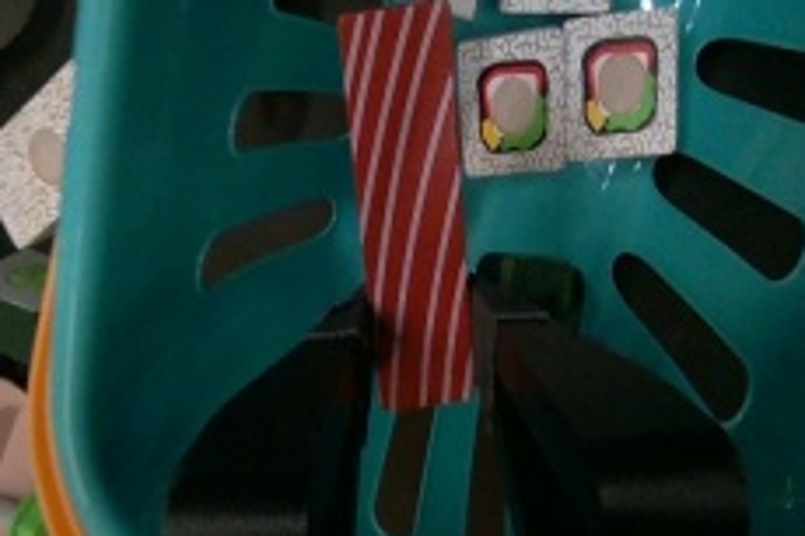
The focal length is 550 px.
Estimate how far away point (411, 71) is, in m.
0.121
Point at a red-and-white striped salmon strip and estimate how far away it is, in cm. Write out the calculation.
Position in the image: (411, 204)
Endpoints: (359, 211), (460, 201)
Span in pixels = √((460 − 359)² + (211 − 201)²) = 101 px
Real span ≈ 2.3 cm
Distance = focal length × real span / span in pixels = 550 × 2.3 / 101 = 12.5 cm
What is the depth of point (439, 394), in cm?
13.5
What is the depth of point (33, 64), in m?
0.253
